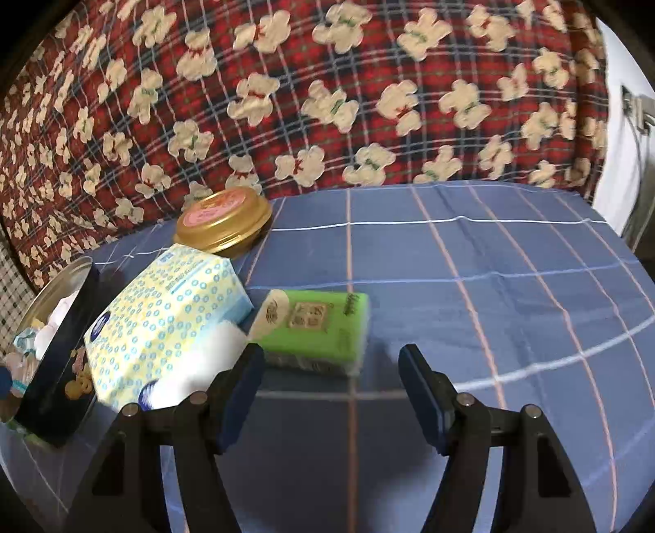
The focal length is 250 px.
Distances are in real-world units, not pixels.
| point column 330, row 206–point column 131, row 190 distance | 349 millimeters. |
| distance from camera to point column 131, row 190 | 311 millimeters. |
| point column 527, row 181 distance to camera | 301 millimeters. |
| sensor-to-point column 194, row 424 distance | 59 millimeters. |
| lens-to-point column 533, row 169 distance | 284 millimeters. |
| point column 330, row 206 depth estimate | 304 millimeters. |
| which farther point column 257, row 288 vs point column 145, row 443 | Point column 257, row 288. |
